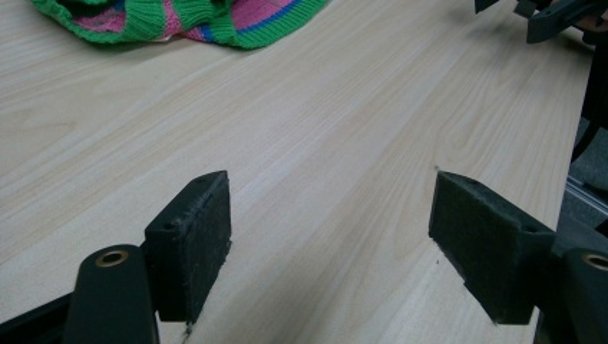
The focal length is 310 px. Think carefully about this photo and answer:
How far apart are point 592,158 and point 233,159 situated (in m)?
1.445

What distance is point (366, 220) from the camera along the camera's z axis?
157 mm

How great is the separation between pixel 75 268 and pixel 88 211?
2.5 cm

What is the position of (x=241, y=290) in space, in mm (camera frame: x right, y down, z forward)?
(-25, 49, 127)

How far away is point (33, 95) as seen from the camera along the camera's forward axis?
0.541ft

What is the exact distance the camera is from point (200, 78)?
0.195m

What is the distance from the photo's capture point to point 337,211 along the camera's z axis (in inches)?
6.18

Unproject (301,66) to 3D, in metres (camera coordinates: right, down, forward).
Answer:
(0.000, -0.074, 0.220)

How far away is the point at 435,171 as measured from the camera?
0.185m

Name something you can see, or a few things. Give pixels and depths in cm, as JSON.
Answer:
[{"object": "cloth", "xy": [178, 20], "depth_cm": 20.1}]

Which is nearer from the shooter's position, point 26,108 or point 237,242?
point 237,242

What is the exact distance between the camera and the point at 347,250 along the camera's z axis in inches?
5.74

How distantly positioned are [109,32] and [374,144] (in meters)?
0.178

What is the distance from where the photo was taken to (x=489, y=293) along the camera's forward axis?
7.4cm

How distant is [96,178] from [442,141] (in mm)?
197

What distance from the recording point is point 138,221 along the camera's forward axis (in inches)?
5.37

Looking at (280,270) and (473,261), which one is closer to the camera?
(473,261)

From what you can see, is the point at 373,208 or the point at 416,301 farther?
the point at 373,208
